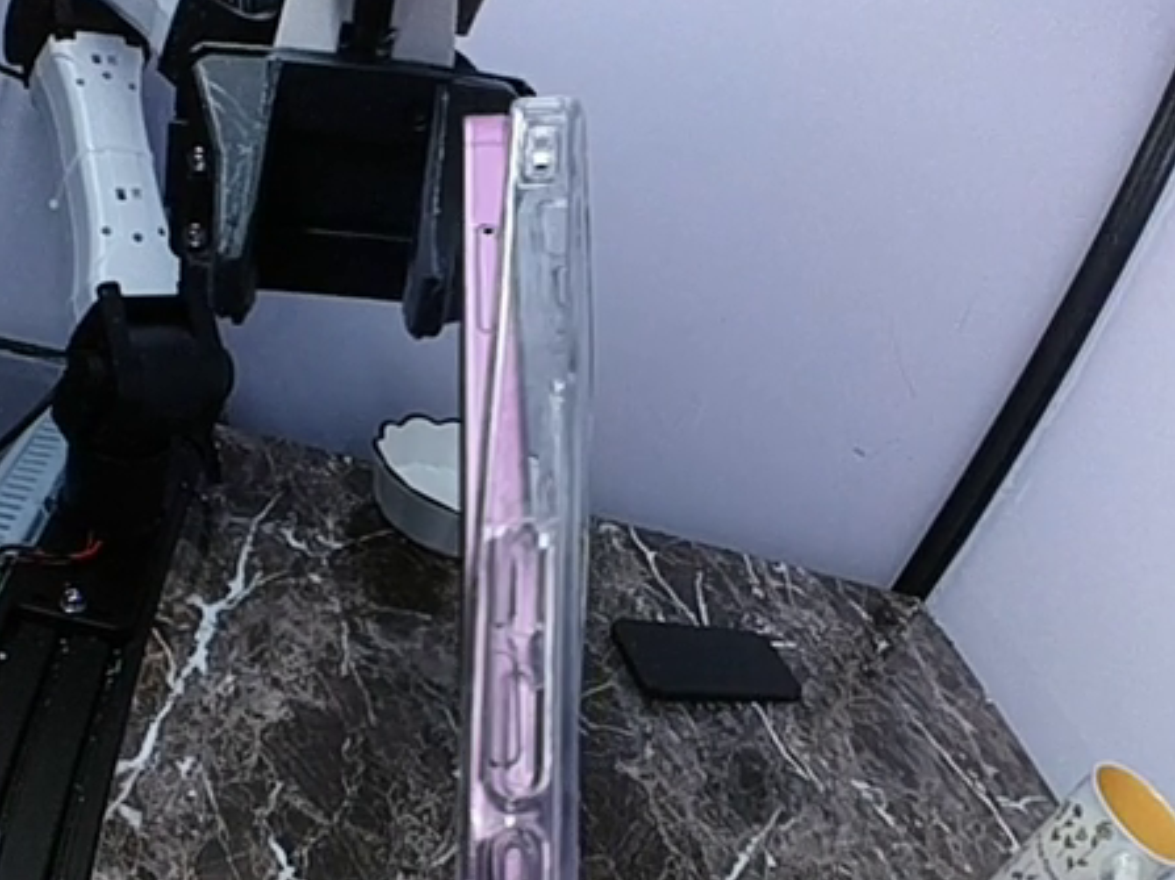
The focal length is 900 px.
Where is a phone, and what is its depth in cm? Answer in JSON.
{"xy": [524, 177], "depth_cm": 11.2}
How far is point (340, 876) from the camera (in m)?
0.379
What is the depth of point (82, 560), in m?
0.469
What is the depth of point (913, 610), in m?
0.844
